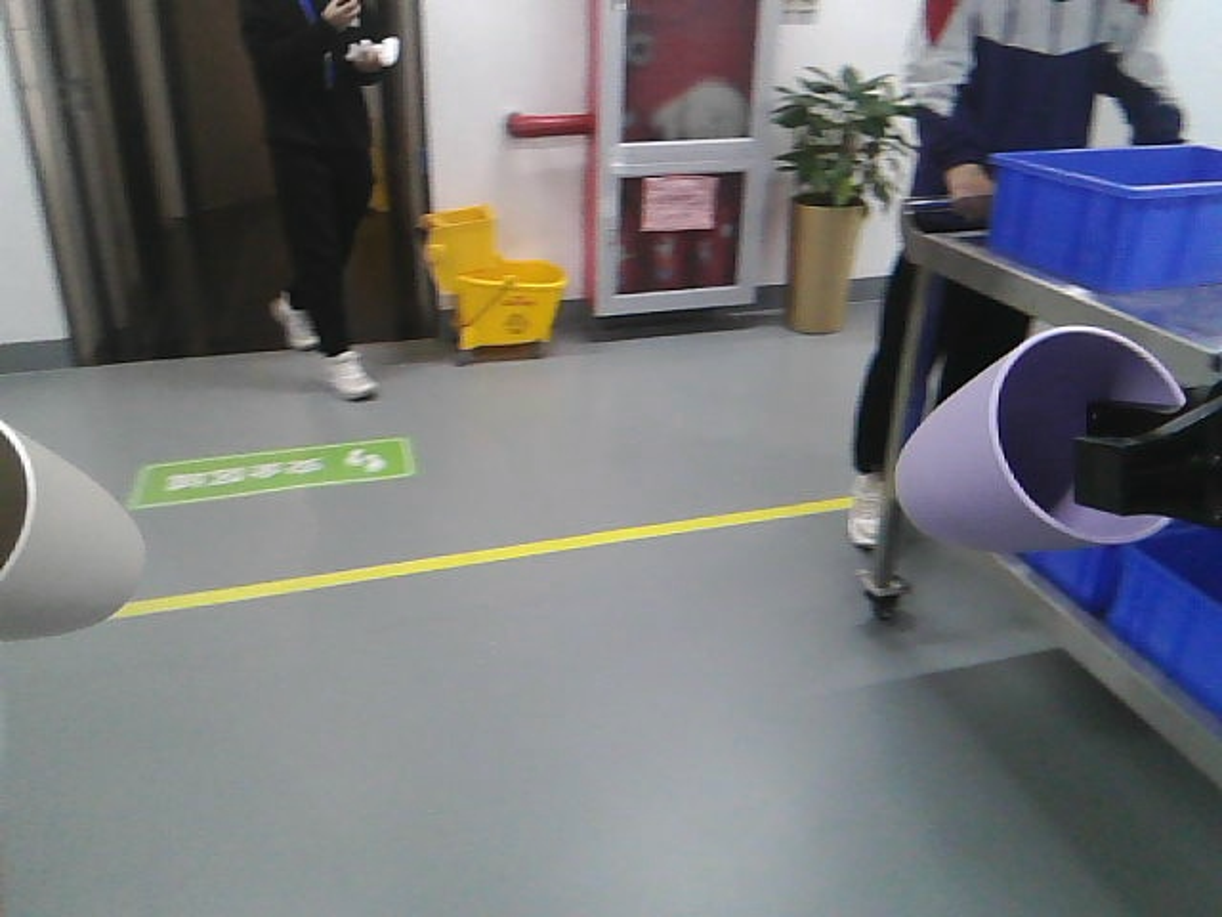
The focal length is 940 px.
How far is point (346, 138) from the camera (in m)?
3.28
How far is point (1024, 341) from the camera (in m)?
0.34
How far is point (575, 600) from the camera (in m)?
2.23
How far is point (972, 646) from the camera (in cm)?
207.3
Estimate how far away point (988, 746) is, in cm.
179.1
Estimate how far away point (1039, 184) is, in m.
1.62
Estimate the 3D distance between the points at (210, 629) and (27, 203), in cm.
196.8
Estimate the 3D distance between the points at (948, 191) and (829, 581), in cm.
93.9
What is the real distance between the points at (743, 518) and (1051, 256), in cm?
111.7
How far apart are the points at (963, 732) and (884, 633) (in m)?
0.38
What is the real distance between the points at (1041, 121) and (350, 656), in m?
1.89
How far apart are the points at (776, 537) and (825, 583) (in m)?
0.22
